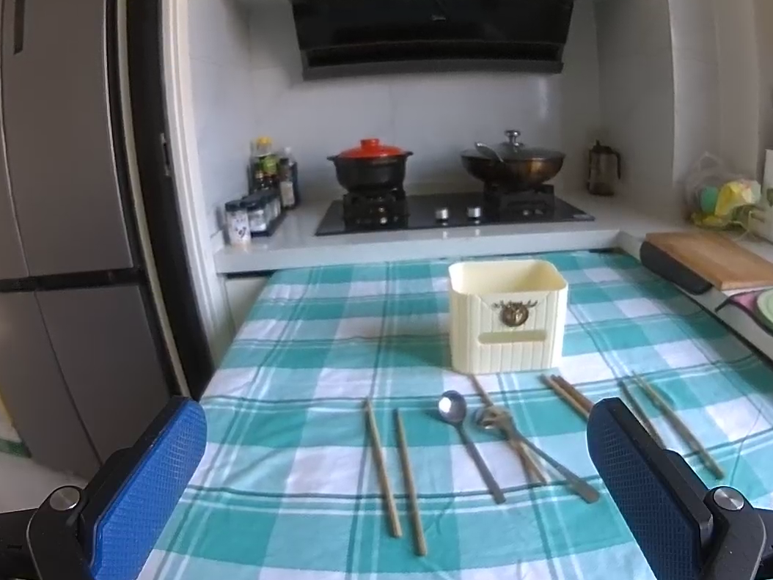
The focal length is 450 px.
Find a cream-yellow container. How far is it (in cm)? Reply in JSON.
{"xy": [507, 307], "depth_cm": 58.4}
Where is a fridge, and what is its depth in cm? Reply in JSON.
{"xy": [42, 354], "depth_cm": 107.8}
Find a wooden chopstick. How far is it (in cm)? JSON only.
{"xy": [372, 427], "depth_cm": 52.8}
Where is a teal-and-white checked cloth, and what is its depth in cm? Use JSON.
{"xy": [279, 575], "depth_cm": 32.3}
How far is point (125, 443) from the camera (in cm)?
118.0
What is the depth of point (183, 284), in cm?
100.1
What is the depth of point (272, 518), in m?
0.390
